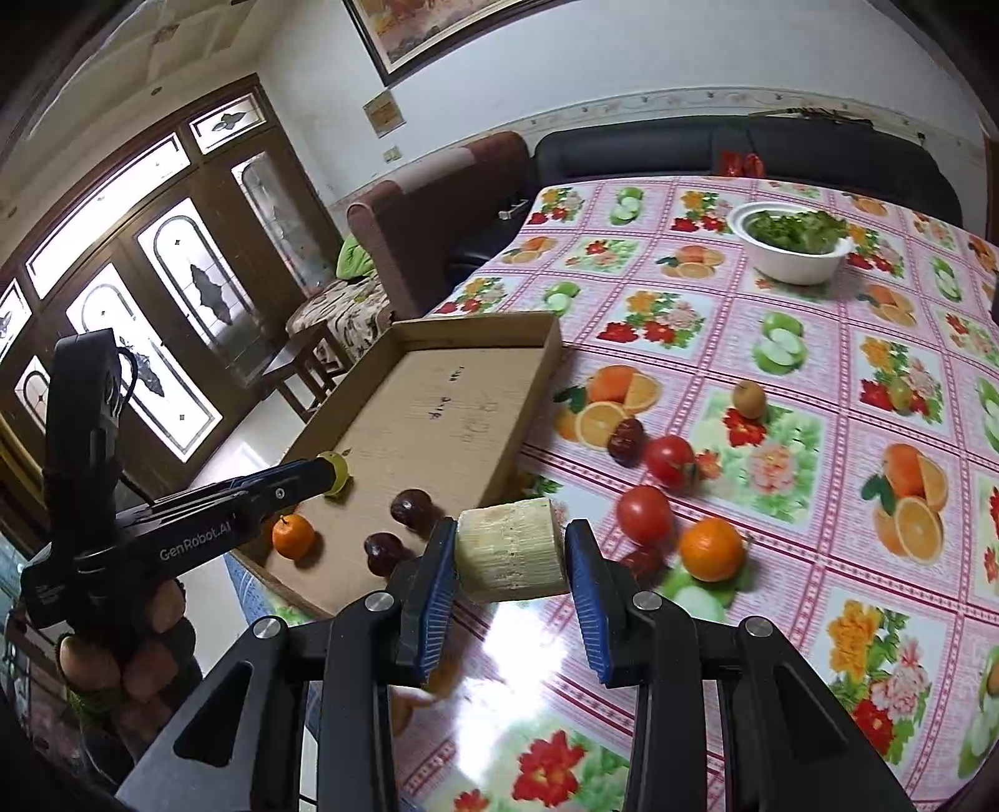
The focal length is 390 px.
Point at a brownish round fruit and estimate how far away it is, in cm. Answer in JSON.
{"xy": [748, 398], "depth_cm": 22.1}
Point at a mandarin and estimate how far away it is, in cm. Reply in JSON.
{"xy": [712, 548], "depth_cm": 16.0}
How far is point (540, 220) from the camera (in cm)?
56.0
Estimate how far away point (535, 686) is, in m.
0.166
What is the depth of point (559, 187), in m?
0.568
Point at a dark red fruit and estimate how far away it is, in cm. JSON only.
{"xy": [626, 438], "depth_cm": 24.0}
